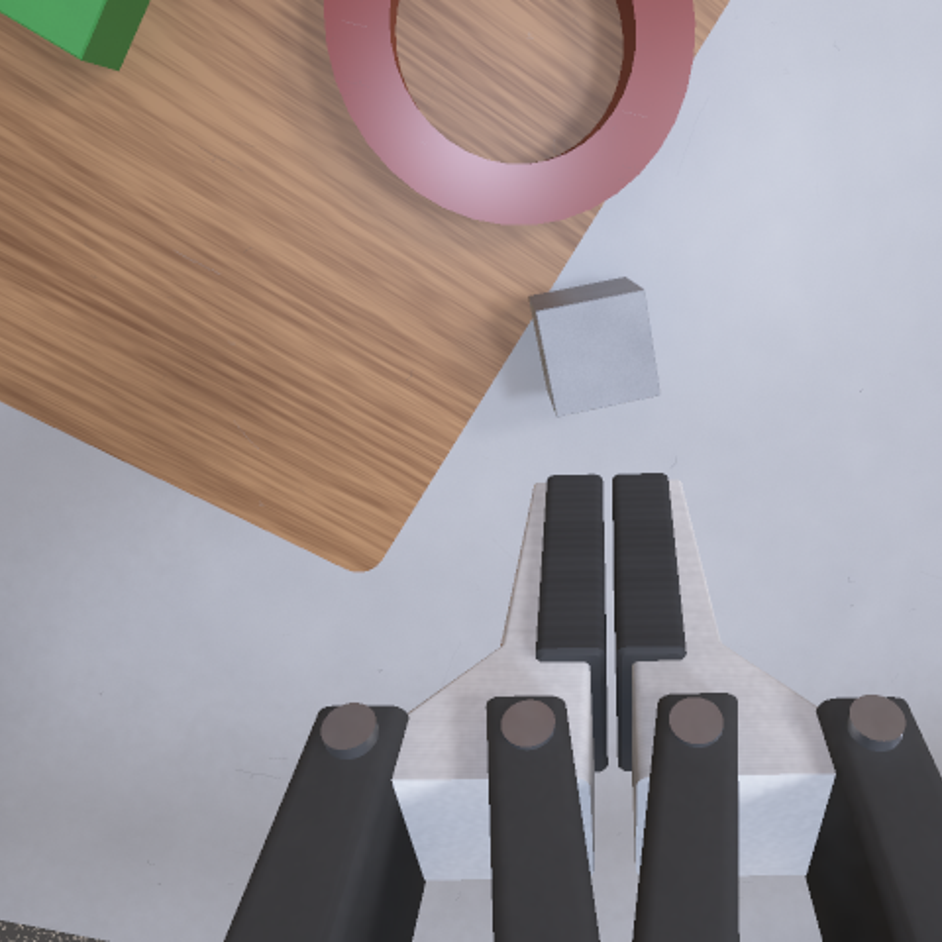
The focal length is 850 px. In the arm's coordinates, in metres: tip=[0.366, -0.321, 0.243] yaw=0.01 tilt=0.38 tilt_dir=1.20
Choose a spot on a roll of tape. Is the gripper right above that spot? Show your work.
Roll of tape: at (513, 185)
Spot straight below the gripper: (515, 294)
Offset right in the picture: about 0.000 m
Offset up in the picture: about 0.039 m
Picture right, in the arm's axes = (cos(yaw), sin(yaw)) = (cos(0.01), sin(0.01)) = (1.000, 0.010)
Picture up, in the arm's axes = (-sin(yaw), cos(yaw)) = (-0.010, 1.000)
Move = offset right * picture right + offset up * picture up = 0.000 * (1.000, 0.010) + 0.039 * (-0.010, 1.000) = (0.000, 0.039) m
Goal = tip + move = (0.366, -0.321) + (0.000, 0.039) = (0.366, -0.282) m
Distance to move = sqrt(0.000^2 + 0.039^2) = 0.039 m
Lined up (within 0.02 m)? 0.039 >= 0.02, so no
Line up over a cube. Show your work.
Cube: at (595, 346)
Spot straight below the gripper: (515, 294)
Offset right in the picture: about 0.025 m
Offset up in the picture: about -0.013 m
Picture right, in the arm's axes = (cos(yaw), sin(yaw)) = (cos(0.01), sin(0.01)) = (1.000, 0.010)
Picture up, in the arm's axes = (-sin(yaw), cos(yaw)) = (-0.010, 1.000)
Move = offset right * picture right + offset up * picture up = 0.025 * (1.000, 0.010) + (-0.013) * (-0.010, 1.000) = (0.025, -0.013) m
Goal = tip + move = (0.366, -0.321) + (0.025, -0.013) = (0.391, -0.334) m
Distance to move = sqrt(0.025^2 + (-0.013)^2) = 0.028 m
Already lined up (within 0.02 m)? 0.028 >= 0.02, so no
